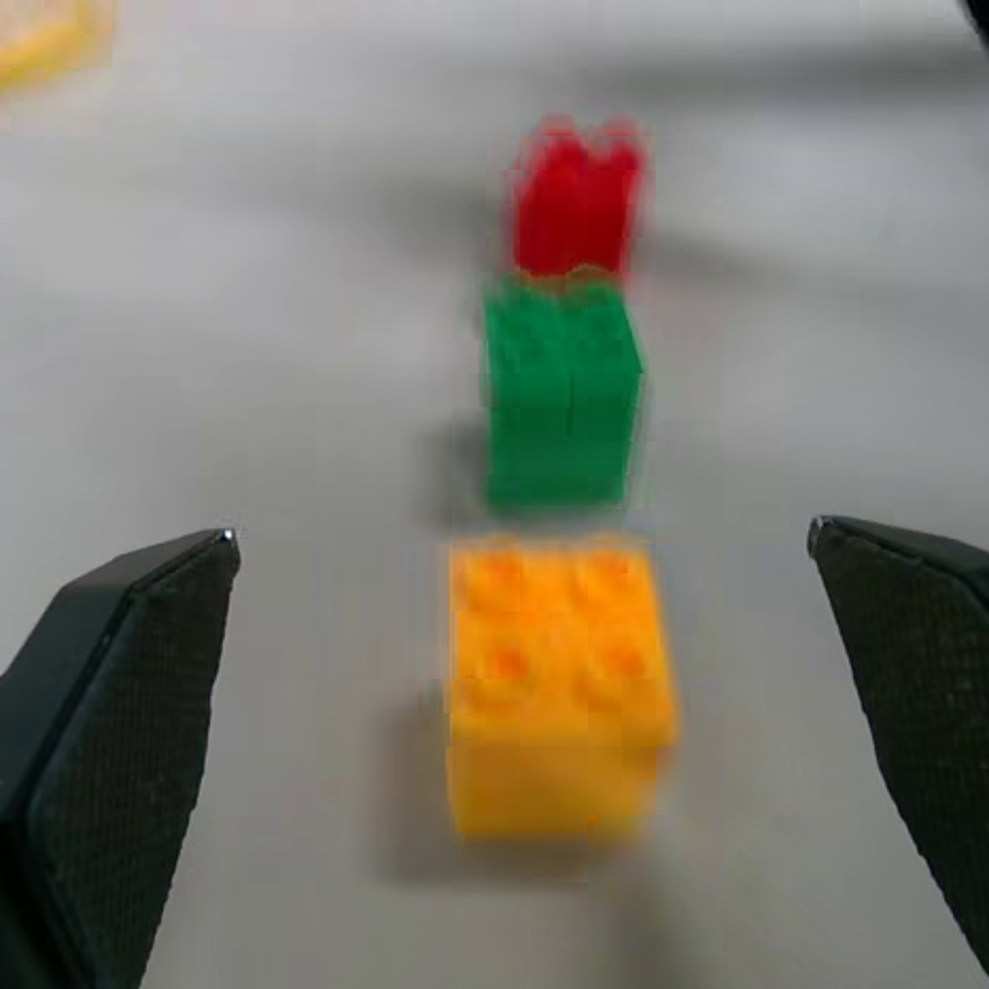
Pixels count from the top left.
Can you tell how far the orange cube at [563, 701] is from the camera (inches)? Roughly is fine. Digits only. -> 4
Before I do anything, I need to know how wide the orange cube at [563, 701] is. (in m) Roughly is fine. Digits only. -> 0.03
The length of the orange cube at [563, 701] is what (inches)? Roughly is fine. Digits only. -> 2
